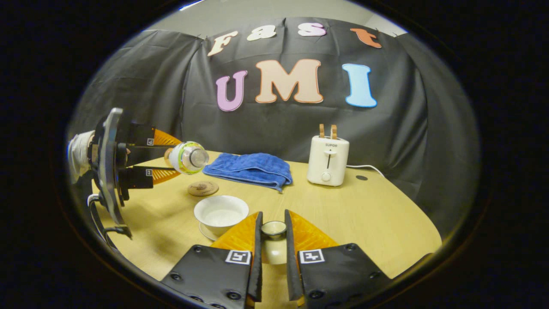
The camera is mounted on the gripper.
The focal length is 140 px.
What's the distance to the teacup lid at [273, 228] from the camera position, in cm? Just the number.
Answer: 10.5
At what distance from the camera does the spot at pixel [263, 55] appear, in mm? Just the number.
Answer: 613
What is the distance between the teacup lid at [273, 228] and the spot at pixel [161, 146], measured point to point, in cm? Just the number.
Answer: 29.7
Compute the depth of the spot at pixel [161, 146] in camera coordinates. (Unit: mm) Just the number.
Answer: 225
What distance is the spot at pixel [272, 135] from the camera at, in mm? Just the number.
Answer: 766
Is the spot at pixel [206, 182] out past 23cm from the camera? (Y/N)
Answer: Y
